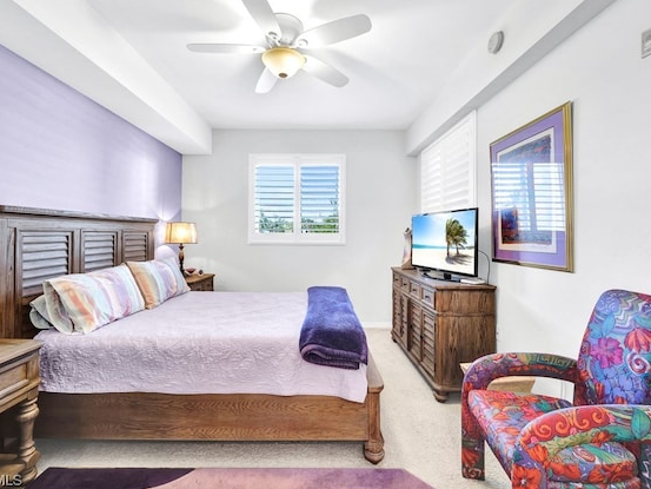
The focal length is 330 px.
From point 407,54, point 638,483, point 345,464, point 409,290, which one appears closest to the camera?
point 638,483

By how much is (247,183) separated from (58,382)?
3.11 m

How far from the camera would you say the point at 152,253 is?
3514mm

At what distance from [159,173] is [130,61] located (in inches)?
59.4

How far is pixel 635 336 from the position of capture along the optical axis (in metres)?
1.31

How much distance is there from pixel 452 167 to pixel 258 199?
248cm

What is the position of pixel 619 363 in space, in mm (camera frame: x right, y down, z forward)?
(1180, 477, 1348)

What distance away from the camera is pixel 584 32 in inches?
69.5

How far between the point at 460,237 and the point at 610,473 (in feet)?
5.69

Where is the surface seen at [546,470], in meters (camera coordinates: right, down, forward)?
(0.76, 0.78, 1.15)

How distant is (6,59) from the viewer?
6.27 feet

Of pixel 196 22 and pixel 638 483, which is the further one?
pixel 196 22

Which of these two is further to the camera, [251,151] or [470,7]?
[251,151]

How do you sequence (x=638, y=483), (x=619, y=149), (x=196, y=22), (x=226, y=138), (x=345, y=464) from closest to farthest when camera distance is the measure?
(x=638, y=483)
(x=619, y=149)
(x=345, y=464)
(x=196, y=22)
(x=226, y=138)

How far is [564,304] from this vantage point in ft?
6.32

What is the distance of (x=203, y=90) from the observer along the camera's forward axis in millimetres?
3242

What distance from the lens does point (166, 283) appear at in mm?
2858

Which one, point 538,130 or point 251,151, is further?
point 251,151

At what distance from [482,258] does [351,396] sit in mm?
1678

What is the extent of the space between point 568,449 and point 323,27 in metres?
2.33

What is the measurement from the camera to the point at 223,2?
202cm

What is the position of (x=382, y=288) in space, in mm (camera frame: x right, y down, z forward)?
(767, 594, 4507)

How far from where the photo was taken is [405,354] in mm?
3501
